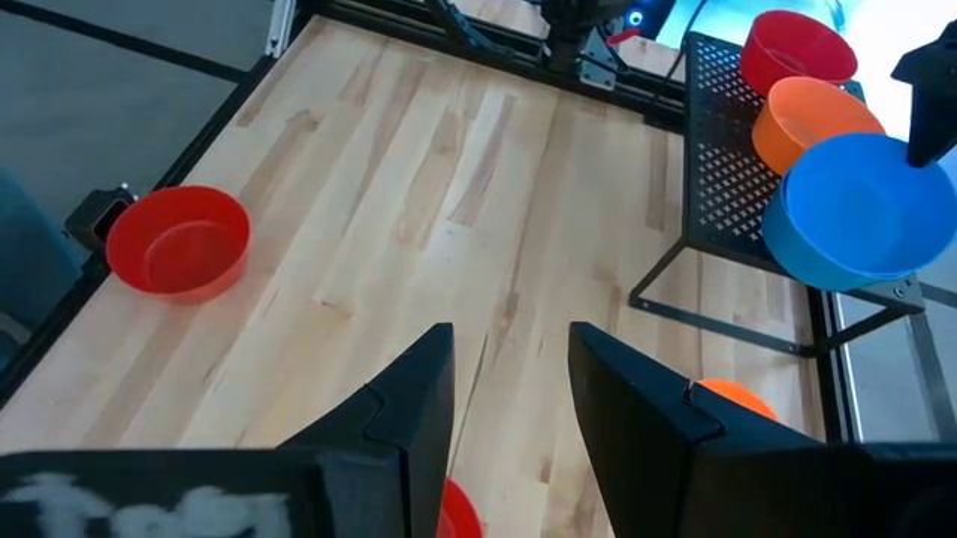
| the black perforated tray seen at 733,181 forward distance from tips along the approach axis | 0.36 m. |
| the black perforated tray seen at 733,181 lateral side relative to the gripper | Right. |
